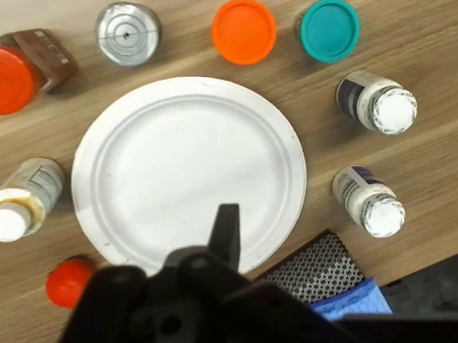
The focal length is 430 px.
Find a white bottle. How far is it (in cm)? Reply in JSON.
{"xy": [20, 203], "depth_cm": 32.4}
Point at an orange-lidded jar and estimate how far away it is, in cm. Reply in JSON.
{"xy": [12, 67], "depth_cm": 26.9}
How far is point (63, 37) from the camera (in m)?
0.364
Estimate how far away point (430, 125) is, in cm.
45.9
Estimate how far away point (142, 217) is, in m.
0.429
